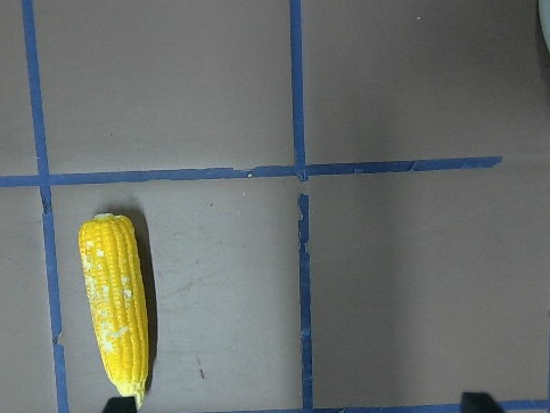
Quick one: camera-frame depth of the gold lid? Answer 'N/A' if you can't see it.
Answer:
N/A
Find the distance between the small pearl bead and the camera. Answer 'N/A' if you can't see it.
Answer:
N/A
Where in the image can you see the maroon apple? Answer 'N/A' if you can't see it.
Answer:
N/A
